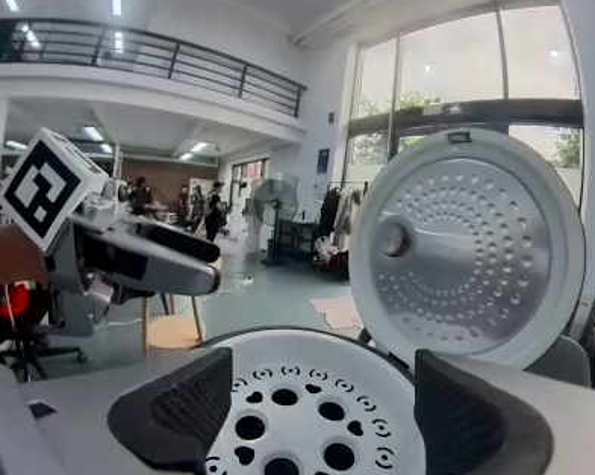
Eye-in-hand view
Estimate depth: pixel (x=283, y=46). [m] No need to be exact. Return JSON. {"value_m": 4.8}
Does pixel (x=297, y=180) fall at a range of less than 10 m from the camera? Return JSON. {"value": true}
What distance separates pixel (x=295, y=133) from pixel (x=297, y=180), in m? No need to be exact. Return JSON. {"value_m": 1.1}
